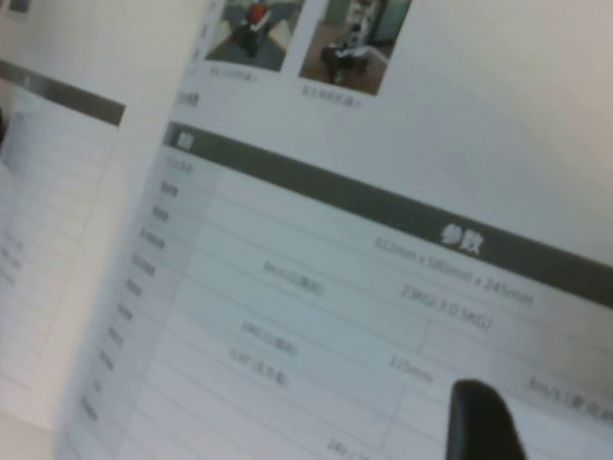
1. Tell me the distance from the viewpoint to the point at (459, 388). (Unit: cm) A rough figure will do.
Around 11 centimetres.
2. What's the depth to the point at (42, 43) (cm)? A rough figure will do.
It's roughly 28 centimetres from the lens.
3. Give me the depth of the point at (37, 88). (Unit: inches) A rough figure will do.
Looks like 11 inches.
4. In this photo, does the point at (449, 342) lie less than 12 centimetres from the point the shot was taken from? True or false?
False.
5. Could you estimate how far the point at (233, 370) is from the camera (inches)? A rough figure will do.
It's roughly 7 inches from the lens.
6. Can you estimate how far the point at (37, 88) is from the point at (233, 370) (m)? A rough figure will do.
Approximately 0.16 metres.
